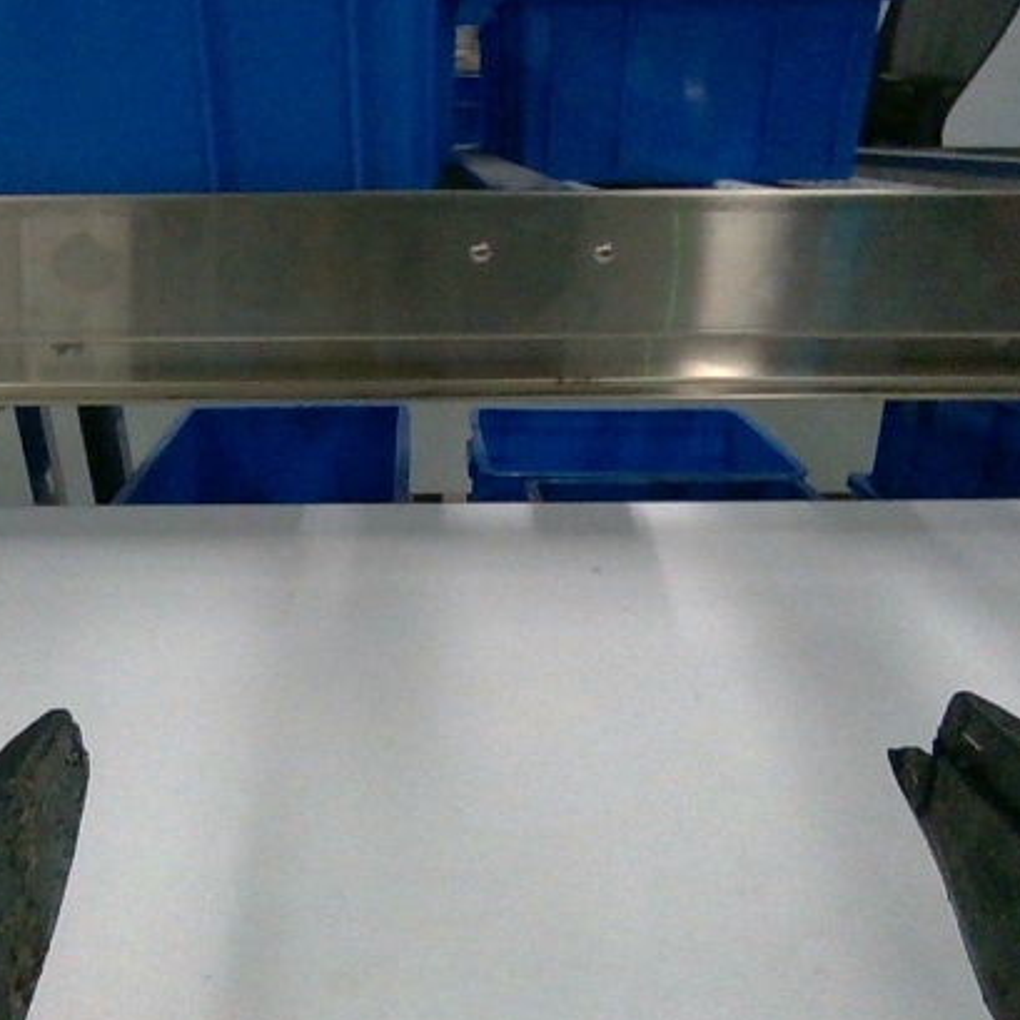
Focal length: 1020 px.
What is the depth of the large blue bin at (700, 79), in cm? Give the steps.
Real size ≈ 34.3 cm
Endpoints: (485, 79), (869, 79)
Size in the image = 869 − 485 = 384 px
Distance from the camera = focal length × real size ÷ size in the image = 1020 × 34.3 ÷ 384 = 91.1 cm
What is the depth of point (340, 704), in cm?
42.9
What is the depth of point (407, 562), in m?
0.521
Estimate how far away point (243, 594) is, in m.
0.498
